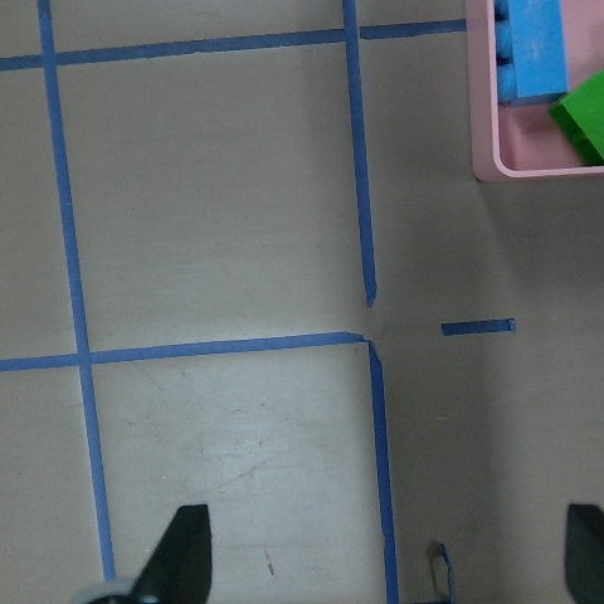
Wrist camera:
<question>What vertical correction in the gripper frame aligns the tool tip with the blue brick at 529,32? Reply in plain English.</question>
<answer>The TCP, moving up or down in the tool frame to center on the blue brick at 529,32, needs to go 0.224 m up.</answer>
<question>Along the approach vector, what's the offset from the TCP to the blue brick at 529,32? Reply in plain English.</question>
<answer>Ignoring sideways offset, the blue brick at 529,32 is ahead of the fingertips along the tool axis by 0.291 m.</answer>
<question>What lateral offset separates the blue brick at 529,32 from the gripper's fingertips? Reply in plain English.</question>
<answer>Measured left/right from the fingertips, the blue brick at 529,32 sits 0.118 m right.</answer>
